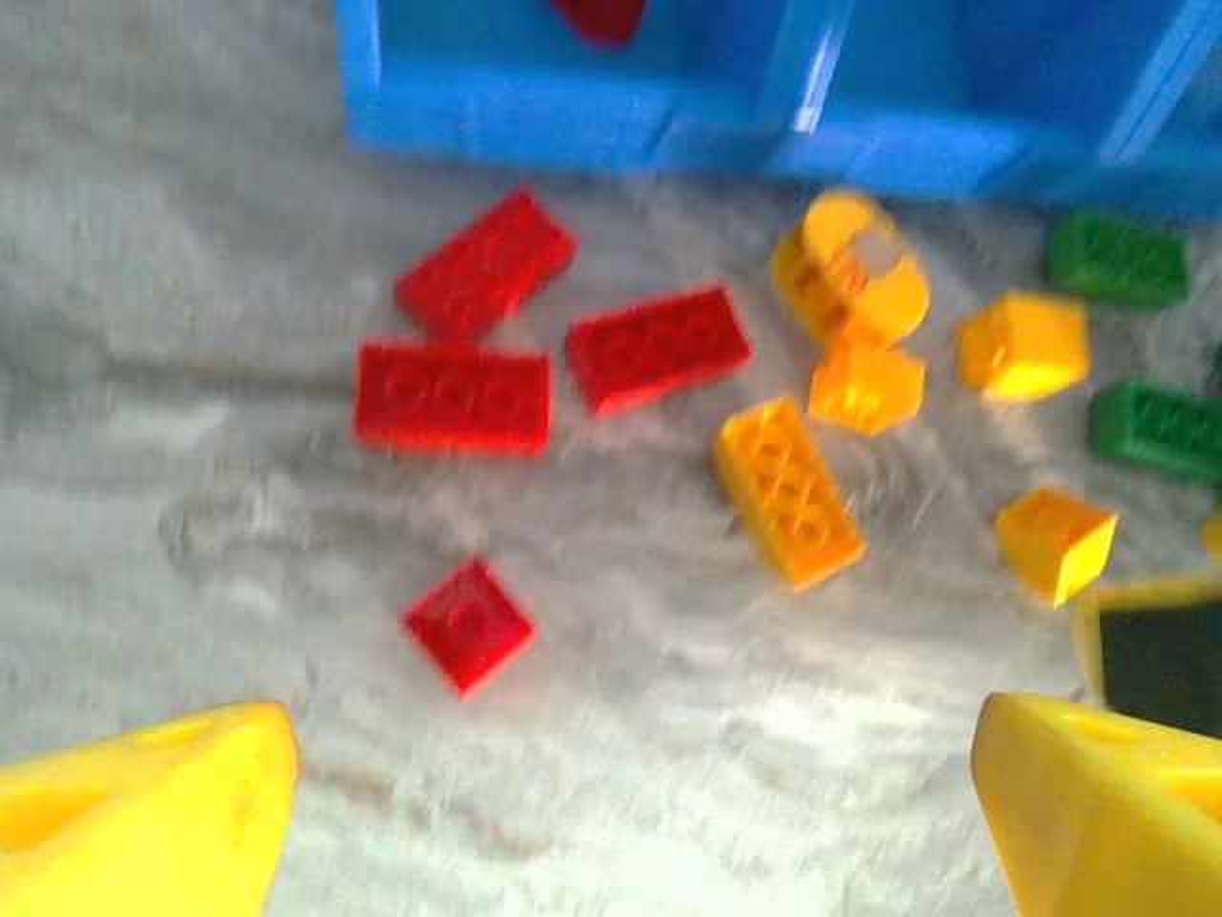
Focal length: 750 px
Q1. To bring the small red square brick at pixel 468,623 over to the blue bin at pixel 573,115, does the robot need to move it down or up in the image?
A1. up

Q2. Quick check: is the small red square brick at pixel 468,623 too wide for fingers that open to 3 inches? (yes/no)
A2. no

